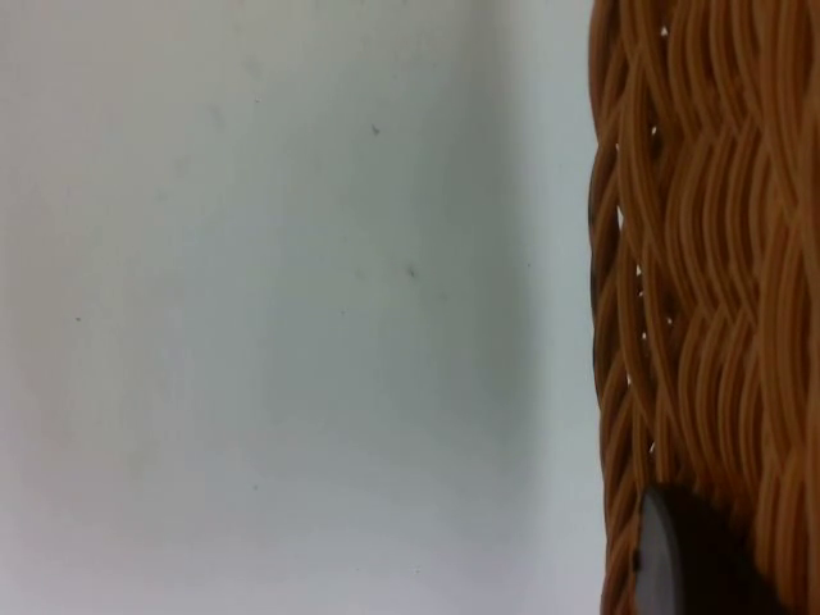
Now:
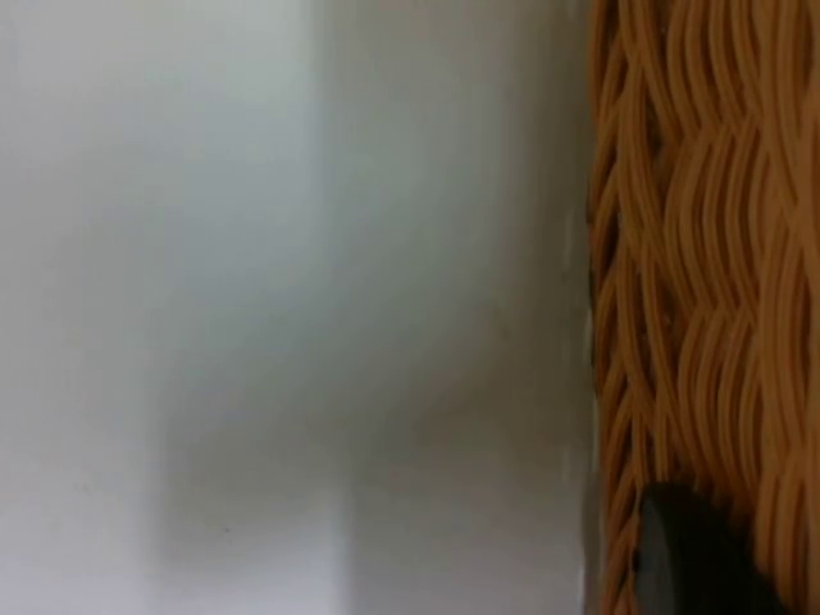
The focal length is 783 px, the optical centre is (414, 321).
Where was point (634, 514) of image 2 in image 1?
on the gripper
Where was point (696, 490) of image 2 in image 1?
on the gripper
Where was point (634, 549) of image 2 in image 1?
on the gripper
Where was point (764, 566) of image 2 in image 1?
on the gripper
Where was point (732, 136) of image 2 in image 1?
moved
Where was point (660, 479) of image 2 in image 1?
on the gripper
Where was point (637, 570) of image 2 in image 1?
on the gripper
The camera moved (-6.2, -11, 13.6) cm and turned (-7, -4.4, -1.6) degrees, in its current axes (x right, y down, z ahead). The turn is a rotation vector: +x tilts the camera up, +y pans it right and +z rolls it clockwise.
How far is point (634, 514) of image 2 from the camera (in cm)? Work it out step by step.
In image 1: it moves with the camera, so can't triangulate
Depth by eye: about 12.0 cm
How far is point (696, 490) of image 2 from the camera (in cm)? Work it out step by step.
In image 1: it moves with the camera, so can't triangulate
Depth by eye: about 10.5 cm
